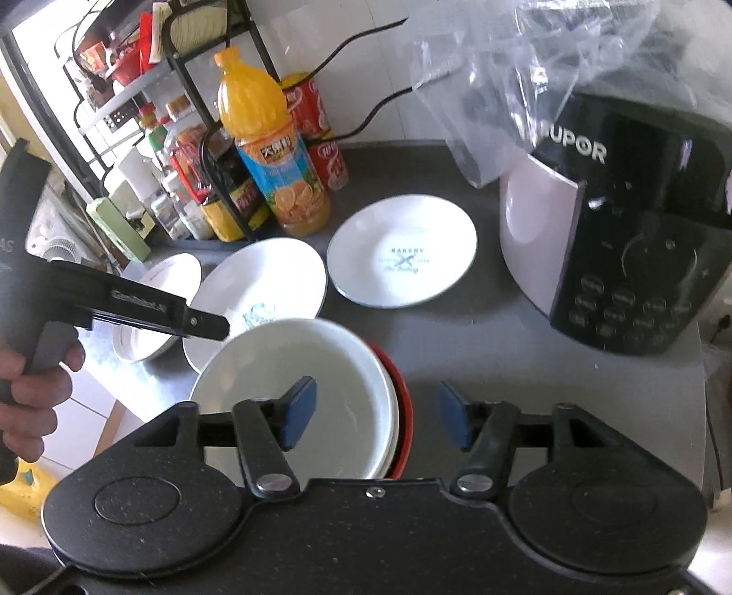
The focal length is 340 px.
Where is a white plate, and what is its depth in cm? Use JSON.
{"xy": [402, 251], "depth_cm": 41.2}
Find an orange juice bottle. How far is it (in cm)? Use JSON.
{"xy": [252, 104], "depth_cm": 31.7}
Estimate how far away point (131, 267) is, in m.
0.599
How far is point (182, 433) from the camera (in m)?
0.069
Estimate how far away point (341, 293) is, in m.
0.365
